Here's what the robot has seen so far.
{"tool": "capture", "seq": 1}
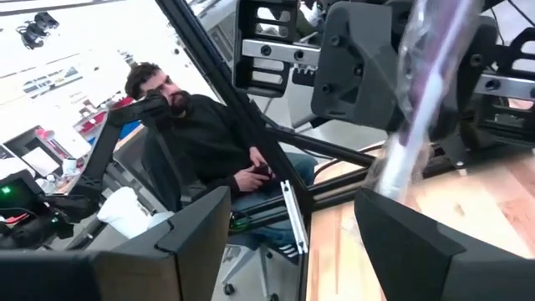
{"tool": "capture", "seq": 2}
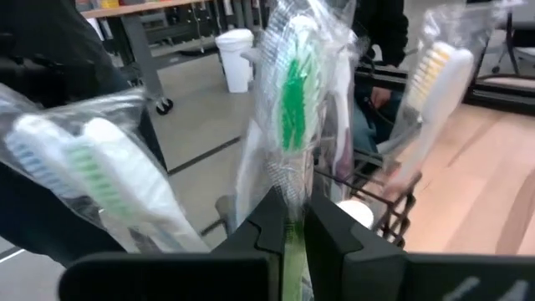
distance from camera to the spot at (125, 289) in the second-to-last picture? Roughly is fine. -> 4cm
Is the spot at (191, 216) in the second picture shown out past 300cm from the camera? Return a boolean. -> false
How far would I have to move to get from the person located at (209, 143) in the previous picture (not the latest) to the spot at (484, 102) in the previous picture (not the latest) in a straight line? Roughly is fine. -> 116cm
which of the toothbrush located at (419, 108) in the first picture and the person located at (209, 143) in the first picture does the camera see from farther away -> the person
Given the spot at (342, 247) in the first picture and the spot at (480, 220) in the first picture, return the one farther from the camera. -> the spot at (342, 247) in the first picture
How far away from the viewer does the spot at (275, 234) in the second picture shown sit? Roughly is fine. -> 7cm
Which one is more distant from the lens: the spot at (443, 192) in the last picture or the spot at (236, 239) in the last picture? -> the spot at (443, 192) in the last picture
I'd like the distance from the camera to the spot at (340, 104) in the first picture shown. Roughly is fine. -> 14cm
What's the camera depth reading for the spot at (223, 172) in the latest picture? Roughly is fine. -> 181cm
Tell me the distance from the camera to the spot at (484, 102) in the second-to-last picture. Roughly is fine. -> 15cm
